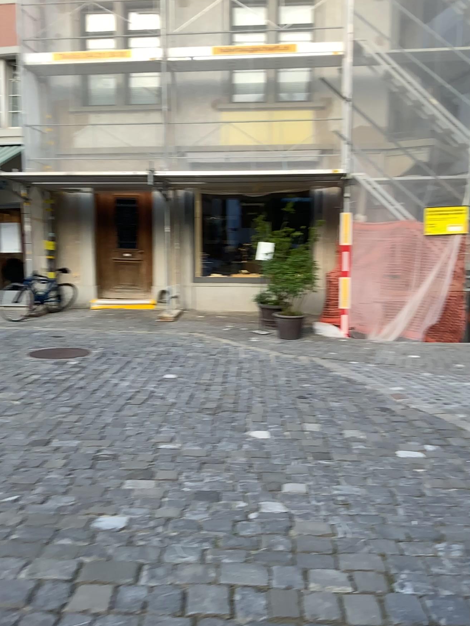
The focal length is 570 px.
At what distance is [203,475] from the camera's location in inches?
129

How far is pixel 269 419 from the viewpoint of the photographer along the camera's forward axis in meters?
4.48

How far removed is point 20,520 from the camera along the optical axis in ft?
8.79

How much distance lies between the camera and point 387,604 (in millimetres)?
2089

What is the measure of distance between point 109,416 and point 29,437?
67 centimetres

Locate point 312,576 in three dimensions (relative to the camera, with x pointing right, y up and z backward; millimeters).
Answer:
(308, -1046, -2239)

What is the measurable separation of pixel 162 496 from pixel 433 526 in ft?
4.43

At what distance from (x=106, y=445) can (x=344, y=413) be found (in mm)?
1988

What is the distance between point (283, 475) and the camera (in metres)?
3.31

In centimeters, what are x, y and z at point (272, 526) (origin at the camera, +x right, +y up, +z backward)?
(18, -100, -266)

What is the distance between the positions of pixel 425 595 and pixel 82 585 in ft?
4.26

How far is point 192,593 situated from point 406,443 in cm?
227

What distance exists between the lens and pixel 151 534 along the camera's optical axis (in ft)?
8.39

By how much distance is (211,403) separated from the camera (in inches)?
192

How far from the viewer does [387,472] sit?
3360mm

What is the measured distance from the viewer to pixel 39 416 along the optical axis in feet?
14.2

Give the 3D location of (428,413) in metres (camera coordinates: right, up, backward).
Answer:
(1.61, -0.84, -4.71)
